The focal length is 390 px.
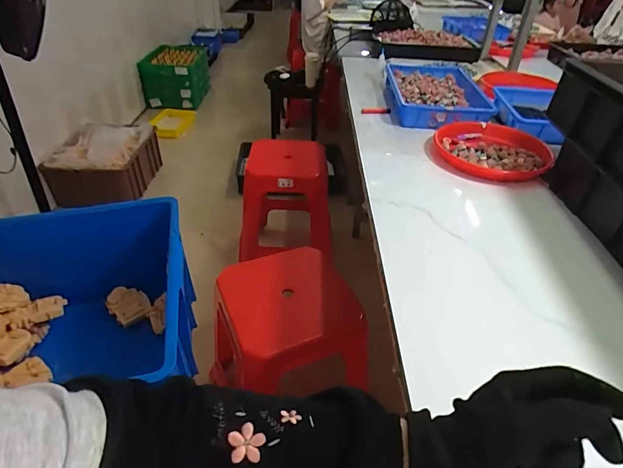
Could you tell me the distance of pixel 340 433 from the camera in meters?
0.26

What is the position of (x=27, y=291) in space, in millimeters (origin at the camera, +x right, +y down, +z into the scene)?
(-579, 116, 791)

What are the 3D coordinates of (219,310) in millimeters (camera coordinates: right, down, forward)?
(-236, 195, 989)

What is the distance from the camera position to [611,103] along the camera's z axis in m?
0.61

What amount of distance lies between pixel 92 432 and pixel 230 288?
736mm

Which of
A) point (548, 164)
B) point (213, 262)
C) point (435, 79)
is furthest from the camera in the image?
point (213, 262)

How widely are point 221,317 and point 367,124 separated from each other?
2.096 feet

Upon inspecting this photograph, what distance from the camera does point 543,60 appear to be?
166.8 centimetres

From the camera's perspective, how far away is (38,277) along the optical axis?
79.2cm

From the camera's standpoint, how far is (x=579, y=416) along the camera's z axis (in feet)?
0.76

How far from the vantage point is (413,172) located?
0.85 metres

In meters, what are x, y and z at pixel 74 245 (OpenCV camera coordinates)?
(-0.482, 0.023, 0.786)

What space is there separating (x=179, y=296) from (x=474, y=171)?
0.65 m

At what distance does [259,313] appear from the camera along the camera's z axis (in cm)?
93.1

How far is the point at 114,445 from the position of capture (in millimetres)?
251

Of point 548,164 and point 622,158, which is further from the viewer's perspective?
point 548,164

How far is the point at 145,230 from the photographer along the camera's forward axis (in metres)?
0.80

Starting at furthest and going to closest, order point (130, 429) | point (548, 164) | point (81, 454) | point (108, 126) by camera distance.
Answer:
point (108, 126)
point (548, 164)
point (130, 429)
point (81, 454)

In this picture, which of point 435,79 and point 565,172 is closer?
point 565,172

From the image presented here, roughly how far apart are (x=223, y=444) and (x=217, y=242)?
1708 millimetres

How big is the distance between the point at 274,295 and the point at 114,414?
70.0cm

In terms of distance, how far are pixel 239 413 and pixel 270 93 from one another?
2.60 m
